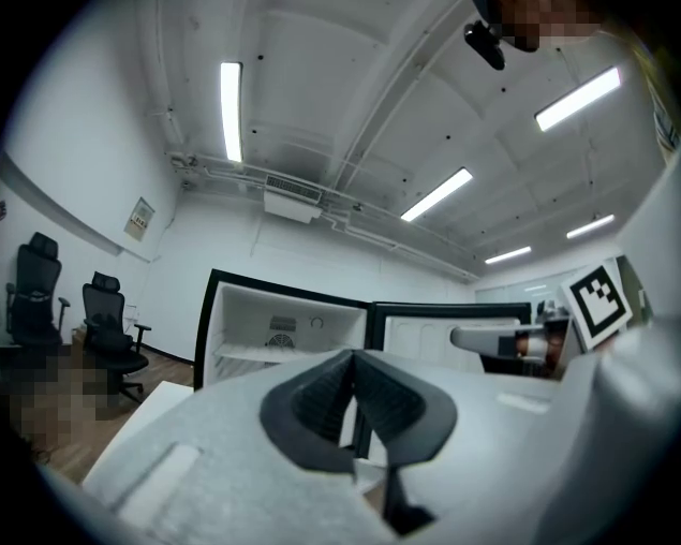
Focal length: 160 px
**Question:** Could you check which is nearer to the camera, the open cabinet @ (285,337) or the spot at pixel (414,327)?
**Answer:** The spot at pixel (414,327).

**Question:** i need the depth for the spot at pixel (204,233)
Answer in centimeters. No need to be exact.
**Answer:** 230 centimeters.

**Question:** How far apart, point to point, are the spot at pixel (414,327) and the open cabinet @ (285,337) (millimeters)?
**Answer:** 409 millimeters.

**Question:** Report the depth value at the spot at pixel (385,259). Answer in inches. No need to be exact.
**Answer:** 136 inches.

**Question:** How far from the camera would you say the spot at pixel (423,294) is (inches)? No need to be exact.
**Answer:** 144 inches.

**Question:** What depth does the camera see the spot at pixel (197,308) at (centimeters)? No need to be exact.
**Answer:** 206 centimeters.

